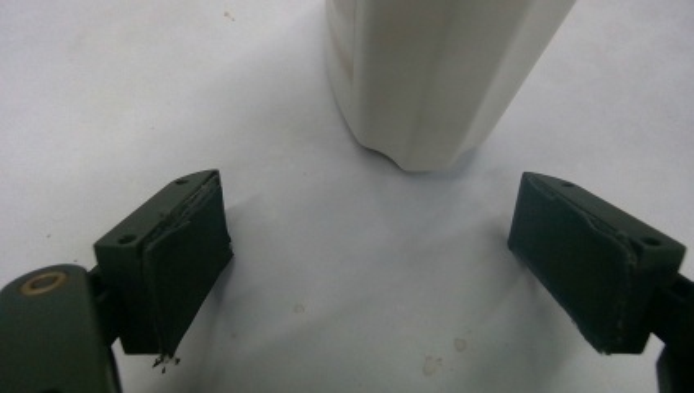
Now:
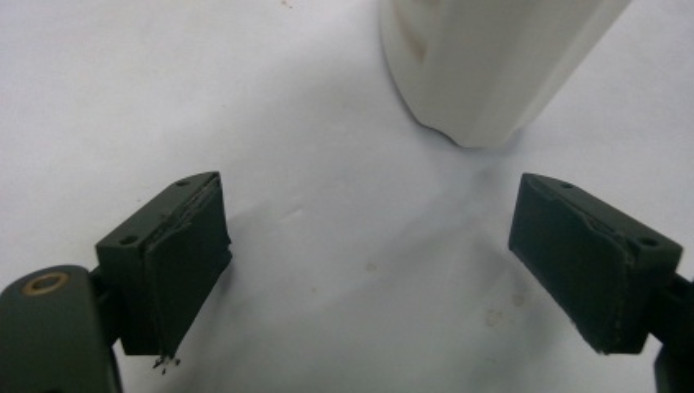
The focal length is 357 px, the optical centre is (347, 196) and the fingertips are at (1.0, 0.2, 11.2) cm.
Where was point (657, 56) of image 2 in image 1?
[623, 66]
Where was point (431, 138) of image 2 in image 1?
[374, 161]
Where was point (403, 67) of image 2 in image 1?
[339, 86]
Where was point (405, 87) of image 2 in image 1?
[344, 106]
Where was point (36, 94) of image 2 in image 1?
out of view
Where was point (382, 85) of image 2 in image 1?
[324, 105]
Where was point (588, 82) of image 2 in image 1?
[548, 95]
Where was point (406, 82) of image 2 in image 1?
[344, 101]
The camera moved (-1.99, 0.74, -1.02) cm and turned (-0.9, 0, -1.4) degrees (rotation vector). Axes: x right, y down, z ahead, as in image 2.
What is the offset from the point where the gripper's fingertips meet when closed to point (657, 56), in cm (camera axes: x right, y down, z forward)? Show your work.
In image 1: (623, 66)
Lens distortion: small
With the camera's turn undone = (623, 66) rotated by (0.9, 0, 1.4) degrees = (628, 66)
Parallax in x = 628 - 657 = -29 px
Pixels from centre = 628 - 347 = 281 px
Depth = (focal length * move right - pixels from centre * move ahead) / parallax = (357 * (-1.99) - 281 * (-1.02)) / (-29) = (-710.43 - (-286.62)) / (-29) = -423.81 / (-29) = 14.6 cm
Right of the camera = (x - centre x) * depth / focal length = (657 - 347) * 14.6 / 357 = 12.7 cm
Down from the camera = (y - centre y) * depth / focal length = (56 - 196) * 14.6 / 357 = -5.7 cm
Offset = (right, down, depth) - fingertips = (12.7, -5.7, 14.6) - (1.0, 0.2, 11.2) = (11.7, -5.9, 3.4) cm
Would closing now pinch that exact spot? no
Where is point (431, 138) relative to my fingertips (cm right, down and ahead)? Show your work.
In image 1: (374, 161)
Lens distortion: small
With the camera's turn undone = (374, 161) rotated by (0.9, 0, 1.4) degrees = (375, 156)
Parallax in x = 375 - 431 = -56 px
Pixels from centre = 375 - 347 = 28 px
Depth = (focal length * move right - pixels from centre * move ahead) / parallax = (357 * (-1.99) - 28 * (-1.02)) / (-56) = (-710.43 - (-28.56)) / (-56) = -681.87 / (-56) = 12.2 cm
Right of the camera = (x - centre x) * depth / focal length = (431 - 347) * 12.2 / 357 = 2.9 cm
Down from the camera = (y - centre y) * depth / focal length = (138 - 196) * 12.2 / 357 = -2.0 cm
Offset = (right, down, depth) - fingertips = (2.9, -2.0, 12.2) - (1.0, 0.2, 11.2) = (1.9, -2.2, 1.0) cm
Would closing now pinch that exact spot? no
